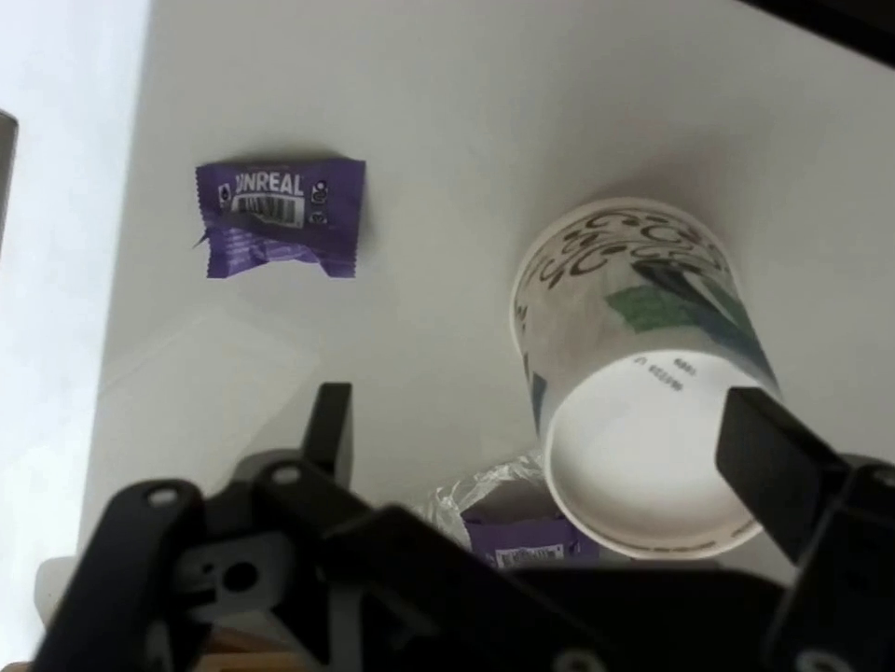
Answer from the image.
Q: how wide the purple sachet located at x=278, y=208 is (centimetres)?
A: 4.0
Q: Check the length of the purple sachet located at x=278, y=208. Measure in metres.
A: 0.067
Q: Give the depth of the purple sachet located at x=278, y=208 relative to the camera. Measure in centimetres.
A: 28.1
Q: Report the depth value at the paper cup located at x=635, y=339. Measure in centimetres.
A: 17.2
